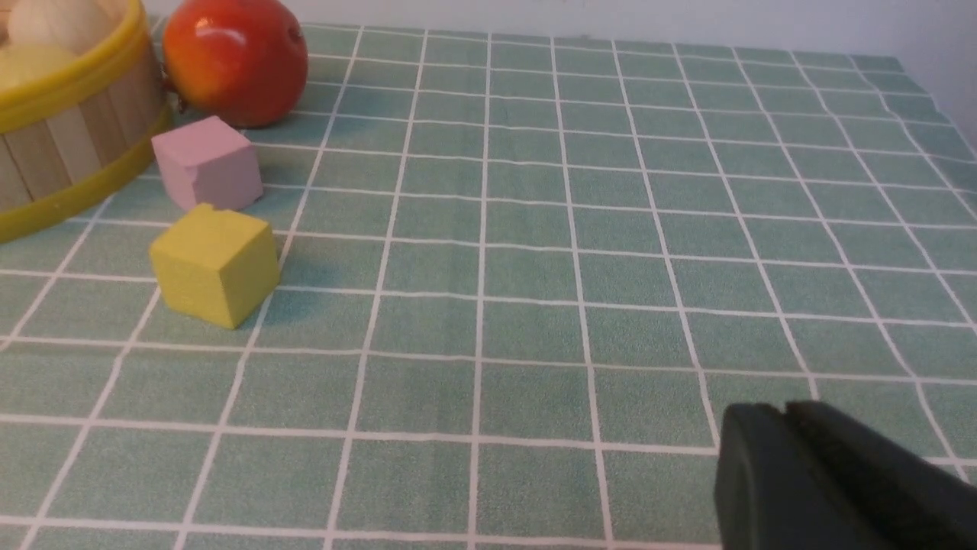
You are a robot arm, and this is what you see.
If the image were rotated 180 degrees, which side would the yellow cube at pixel 211,254 be on, right or left? Return JSON.
Answer:
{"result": "right"}
If this image loads line by line from the bottom up, which of the pink cube at pixel 204,151 or the red fruit at pixel 235,52 appears on screen first? Return JSON.
Answer:
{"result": "the pink cube"}
If y grows downward from the top of the photo, does the pink cube at pixel 204,151 have a bigger y than the yellow cube at pixel 211,254? Return JSON.
Answer:
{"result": "no"}
